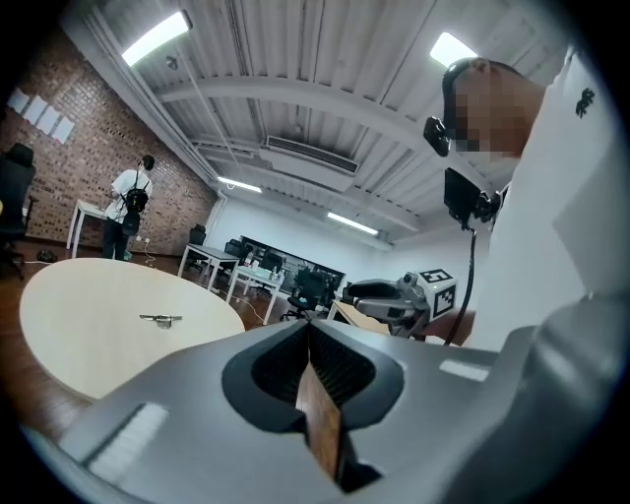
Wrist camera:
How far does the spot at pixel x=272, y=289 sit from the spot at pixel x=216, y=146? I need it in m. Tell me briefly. Roughly 3.19m in a straight line.
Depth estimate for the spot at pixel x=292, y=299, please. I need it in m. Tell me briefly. About 2.27m.
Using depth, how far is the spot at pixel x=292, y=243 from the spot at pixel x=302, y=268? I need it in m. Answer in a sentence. It's about 0.67m.
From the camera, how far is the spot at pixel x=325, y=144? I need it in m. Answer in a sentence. It's roughly 1.59m from the lens.
